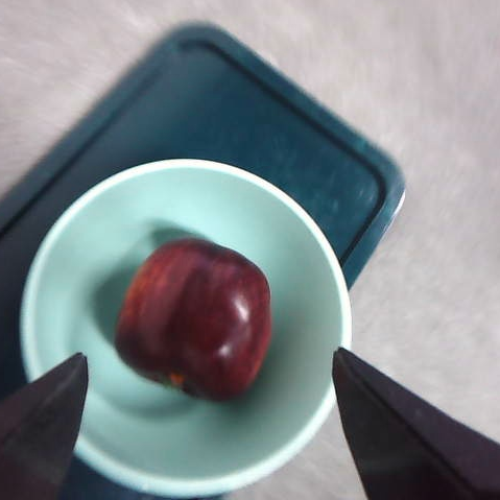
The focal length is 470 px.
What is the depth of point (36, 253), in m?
0.229
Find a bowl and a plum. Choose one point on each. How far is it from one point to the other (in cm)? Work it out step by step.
Bowl: at (60, 302), depth ≈ 19.3 cm
Plum: at (195, 317), depth ≈ 18.6 cm
Difference across the image ≈ 5.6 cm
Depth difference = 19.3 − 18.6 = 0.7 cm
Total distance = √(difference across the image² + depth difference²) = √(5.6² + 0.7²) = 5.6 cm
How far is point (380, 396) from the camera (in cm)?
9.5
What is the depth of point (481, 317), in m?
0.265
